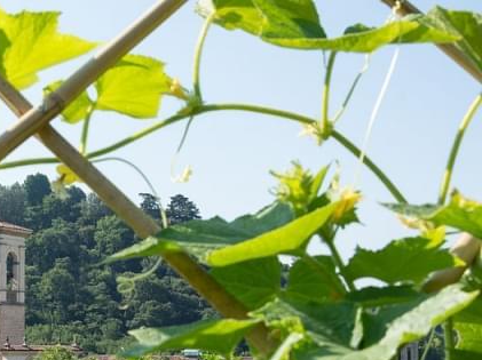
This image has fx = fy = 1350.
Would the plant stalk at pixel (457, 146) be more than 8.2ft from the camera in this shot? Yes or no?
no
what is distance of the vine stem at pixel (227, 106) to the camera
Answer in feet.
5.2
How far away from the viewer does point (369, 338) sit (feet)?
5.1
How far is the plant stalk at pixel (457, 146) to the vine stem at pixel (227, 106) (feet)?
0.9
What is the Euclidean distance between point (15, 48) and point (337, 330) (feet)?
1.7
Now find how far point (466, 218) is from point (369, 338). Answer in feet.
0.6
